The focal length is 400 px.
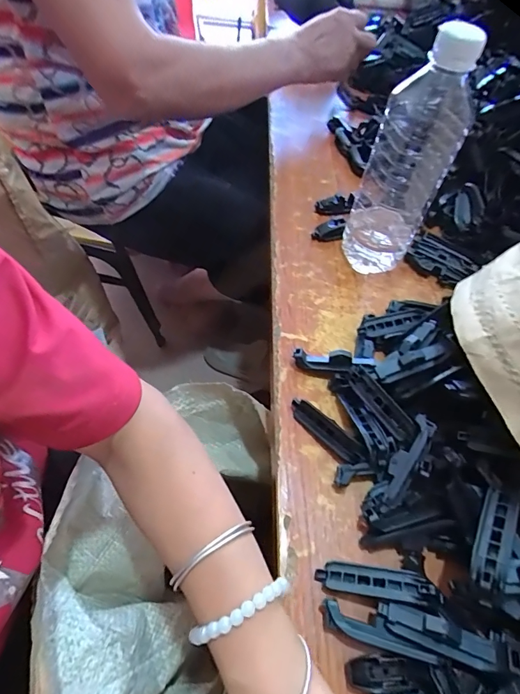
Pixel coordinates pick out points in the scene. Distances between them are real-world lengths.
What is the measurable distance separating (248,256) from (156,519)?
1.596 ft

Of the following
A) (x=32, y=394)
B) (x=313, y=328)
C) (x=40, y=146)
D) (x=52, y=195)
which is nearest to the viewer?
(x=32, y=394)

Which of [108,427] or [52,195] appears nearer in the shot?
[108,427]

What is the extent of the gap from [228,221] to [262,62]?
0.717ft

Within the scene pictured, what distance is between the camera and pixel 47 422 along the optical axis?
21.6 cm

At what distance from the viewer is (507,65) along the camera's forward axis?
0.505 metres

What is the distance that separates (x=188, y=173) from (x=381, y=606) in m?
0.644

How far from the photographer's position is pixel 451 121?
1.111ft

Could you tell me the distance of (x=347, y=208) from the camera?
47.8 centimetres

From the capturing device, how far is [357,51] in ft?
1.791

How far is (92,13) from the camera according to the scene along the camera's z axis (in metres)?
0.446

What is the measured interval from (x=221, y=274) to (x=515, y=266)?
525 millimetres

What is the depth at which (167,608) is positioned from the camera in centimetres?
35.7

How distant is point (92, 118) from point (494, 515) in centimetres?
67.0

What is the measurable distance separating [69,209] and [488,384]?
0.684 m

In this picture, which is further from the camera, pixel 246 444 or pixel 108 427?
pixel 246 444

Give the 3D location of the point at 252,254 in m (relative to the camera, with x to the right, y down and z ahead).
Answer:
(-0.012, -0.152, 0.655)

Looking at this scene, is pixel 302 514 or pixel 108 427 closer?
pixel 108 427

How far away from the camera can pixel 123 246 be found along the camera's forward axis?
2.443 ft

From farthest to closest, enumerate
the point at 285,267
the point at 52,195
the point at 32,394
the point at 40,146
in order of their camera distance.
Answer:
the point at 52,195 > the point at 40,146 > the point at 285,267 > the point at 32,394

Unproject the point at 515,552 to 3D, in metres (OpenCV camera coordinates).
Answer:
(0.157, 0.126, 0.244)

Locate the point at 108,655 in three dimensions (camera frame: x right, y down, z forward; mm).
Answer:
(-109, 223, 287)

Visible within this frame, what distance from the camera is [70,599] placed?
30.4 cm
